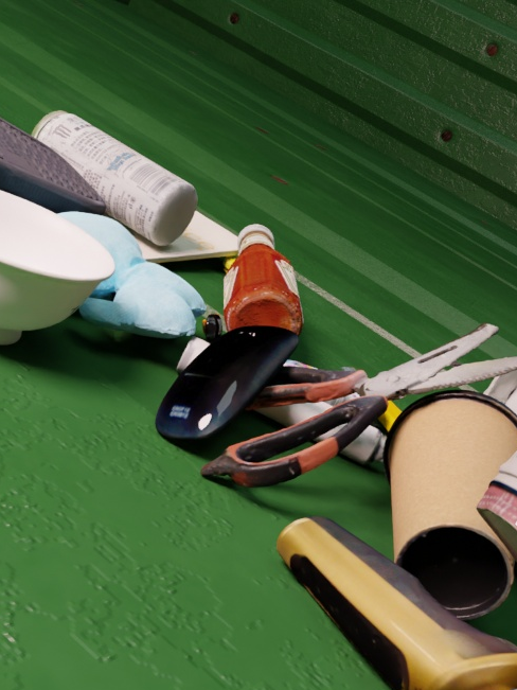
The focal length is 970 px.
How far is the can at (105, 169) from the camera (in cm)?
82.7
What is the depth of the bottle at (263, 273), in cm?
80.8
